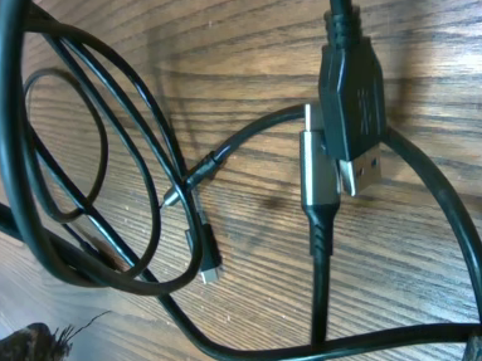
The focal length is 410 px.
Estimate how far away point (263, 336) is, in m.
0.205
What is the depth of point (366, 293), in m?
0.154
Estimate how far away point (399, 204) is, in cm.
13.5
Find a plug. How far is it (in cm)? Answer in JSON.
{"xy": [350, 78], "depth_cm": 9.2}
